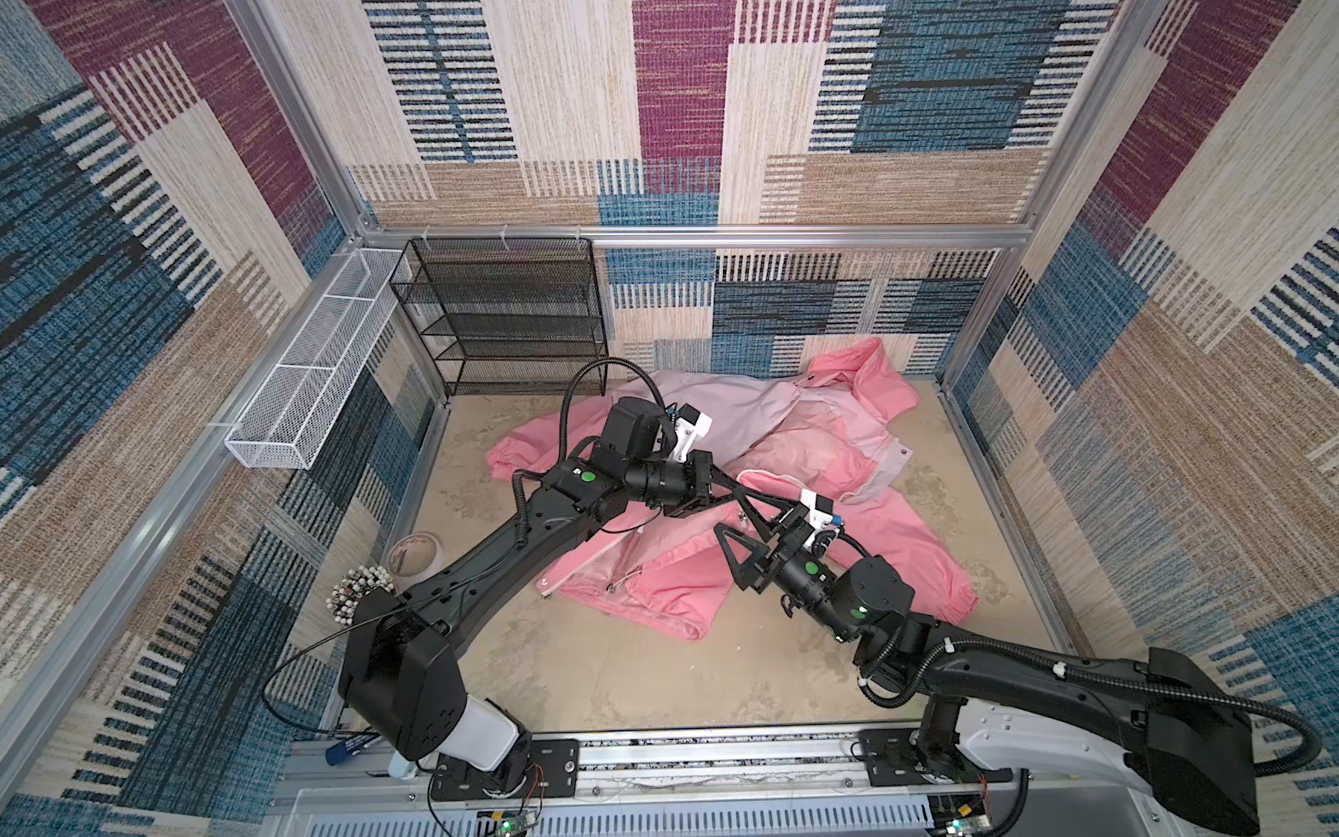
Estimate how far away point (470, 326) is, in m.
1.137
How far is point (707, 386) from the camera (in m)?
1.163
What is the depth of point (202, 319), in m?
0.641
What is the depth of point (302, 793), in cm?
73.9
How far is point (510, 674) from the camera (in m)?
0.835
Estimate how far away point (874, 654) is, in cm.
55.3
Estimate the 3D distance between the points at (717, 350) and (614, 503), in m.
0.689
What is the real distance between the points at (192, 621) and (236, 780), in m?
0.231
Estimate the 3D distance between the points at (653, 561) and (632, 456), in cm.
29.0
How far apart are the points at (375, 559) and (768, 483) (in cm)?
75.3
